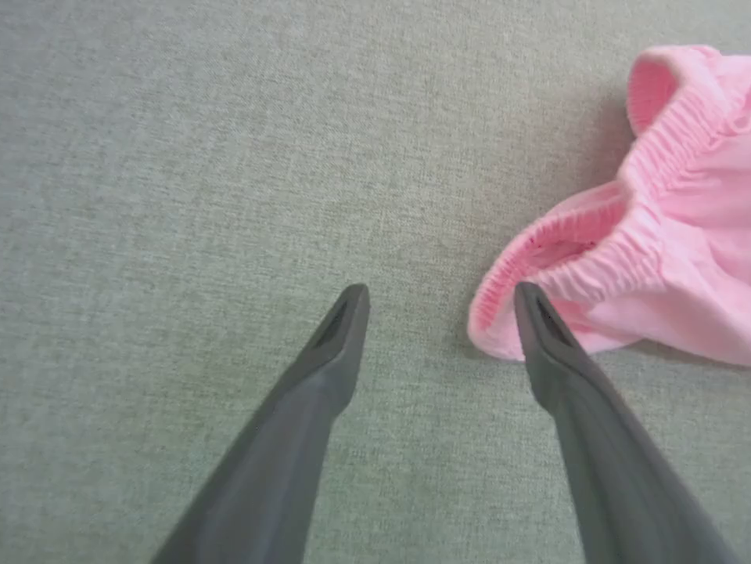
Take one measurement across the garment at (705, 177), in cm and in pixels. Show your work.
True size ≈ 11.6 cm
Edge pixels: (698, 354), (711, 49)
Apparent size = √((711 - 698)² + (354 - 49)²) = 305 px
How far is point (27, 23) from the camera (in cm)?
13.5
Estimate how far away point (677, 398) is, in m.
0.149
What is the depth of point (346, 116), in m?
0.150
